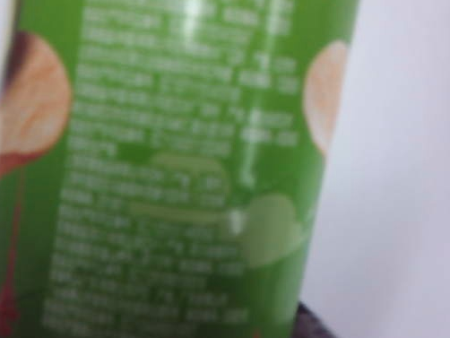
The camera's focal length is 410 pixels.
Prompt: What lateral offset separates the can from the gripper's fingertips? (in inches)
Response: 0.4 right

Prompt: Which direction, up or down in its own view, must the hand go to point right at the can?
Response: up

